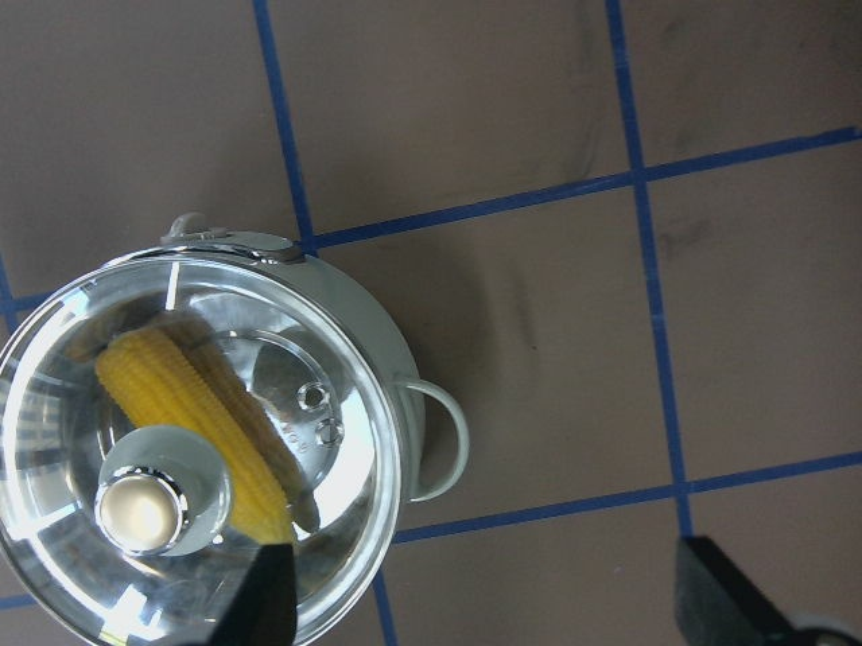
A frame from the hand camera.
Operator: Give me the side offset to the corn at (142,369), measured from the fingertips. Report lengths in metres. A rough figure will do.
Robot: Left: 0.19 m
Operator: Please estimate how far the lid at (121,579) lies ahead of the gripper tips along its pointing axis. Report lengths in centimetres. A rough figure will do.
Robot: 20 cm
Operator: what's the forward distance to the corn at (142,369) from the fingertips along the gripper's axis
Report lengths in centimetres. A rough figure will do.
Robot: 22 cm
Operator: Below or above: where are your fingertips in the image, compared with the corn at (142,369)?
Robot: Below
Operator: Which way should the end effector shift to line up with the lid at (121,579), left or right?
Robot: Left
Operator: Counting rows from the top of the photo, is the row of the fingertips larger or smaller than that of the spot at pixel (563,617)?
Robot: Smaller
